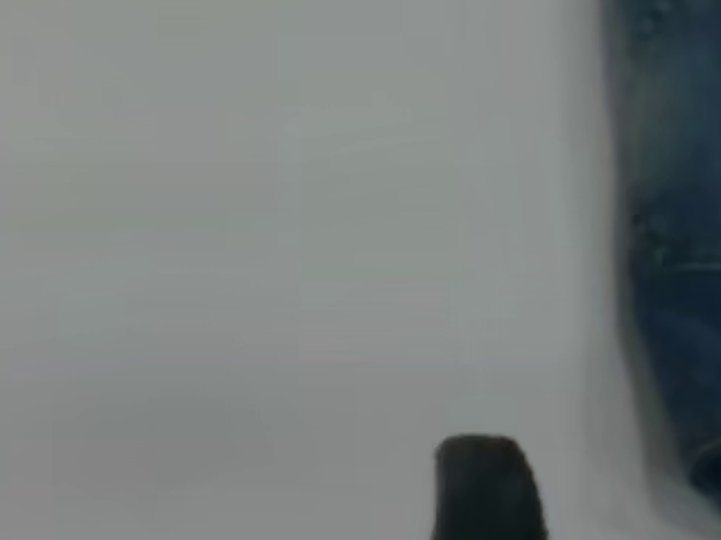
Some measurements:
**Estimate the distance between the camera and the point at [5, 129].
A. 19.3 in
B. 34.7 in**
A.

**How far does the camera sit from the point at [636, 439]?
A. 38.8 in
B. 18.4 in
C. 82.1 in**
B.

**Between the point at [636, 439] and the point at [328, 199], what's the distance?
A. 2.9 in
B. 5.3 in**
B.

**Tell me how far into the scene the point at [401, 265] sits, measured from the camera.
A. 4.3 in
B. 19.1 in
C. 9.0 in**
B.

